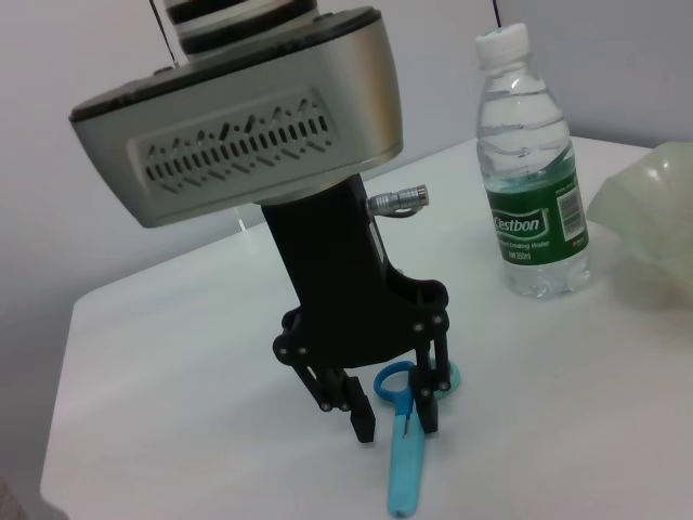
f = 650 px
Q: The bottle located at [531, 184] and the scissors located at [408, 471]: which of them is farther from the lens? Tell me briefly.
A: The bottle sits farther back.
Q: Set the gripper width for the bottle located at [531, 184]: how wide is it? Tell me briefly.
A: I'd say 5.9 centimeters.
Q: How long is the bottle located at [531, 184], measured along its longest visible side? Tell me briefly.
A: 17.7 centimeters end to end.
